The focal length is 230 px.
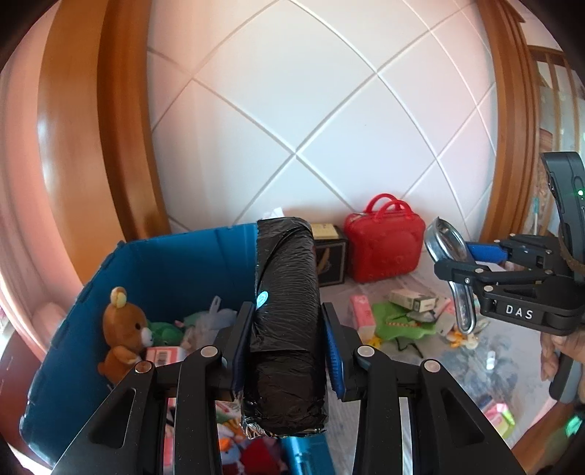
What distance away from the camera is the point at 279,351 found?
0.091 metres

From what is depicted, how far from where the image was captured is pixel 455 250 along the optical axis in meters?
0.171

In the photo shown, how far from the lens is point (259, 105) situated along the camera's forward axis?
22.38 inches

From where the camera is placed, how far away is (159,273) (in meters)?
0.546

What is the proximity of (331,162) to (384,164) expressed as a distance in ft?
0.684

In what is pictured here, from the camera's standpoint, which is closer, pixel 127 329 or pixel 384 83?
pixel 127 329

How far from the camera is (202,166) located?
24.79 inches

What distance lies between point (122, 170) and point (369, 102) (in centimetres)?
80.1

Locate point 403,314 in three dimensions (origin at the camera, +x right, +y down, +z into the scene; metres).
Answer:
(0.351, 0.197, 0.602)

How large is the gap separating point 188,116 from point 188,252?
413mm

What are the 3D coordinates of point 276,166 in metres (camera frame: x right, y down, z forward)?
(-0.035, -0.262, 0.672)

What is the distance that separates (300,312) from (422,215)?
965 mm

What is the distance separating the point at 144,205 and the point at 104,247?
199mm

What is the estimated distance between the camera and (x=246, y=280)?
0.604 m

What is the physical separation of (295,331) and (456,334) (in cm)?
64.9

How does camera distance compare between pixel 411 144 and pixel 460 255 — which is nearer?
pixel 460 255

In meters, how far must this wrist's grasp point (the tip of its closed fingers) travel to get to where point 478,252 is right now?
0.189

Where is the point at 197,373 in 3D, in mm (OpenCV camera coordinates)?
(-31, 42, 63)

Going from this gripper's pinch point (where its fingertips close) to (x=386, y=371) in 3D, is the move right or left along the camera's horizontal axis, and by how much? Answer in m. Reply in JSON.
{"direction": "right", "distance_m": 0.034}

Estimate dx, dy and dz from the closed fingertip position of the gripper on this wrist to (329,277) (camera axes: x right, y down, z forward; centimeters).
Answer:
(14.2, 6.0, 62.5)

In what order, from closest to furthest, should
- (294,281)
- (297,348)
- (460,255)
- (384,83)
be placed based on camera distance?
1. (297,348)
2. (294,281)
3. (460,255)
4. (384,83)

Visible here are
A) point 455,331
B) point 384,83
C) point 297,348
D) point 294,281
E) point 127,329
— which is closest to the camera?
point 297,348

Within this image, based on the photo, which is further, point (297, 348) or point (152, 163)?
point (152, 163)

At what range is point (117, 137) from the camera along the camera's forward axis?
43.0cm

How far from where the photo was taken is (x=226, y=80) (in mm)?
510

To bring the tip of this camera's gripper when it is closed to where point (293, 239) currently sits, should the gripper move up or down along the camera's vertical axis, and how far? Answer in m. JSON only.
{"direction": "up", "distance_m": 0.041}

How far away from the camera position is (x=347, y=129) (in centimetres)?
64.2
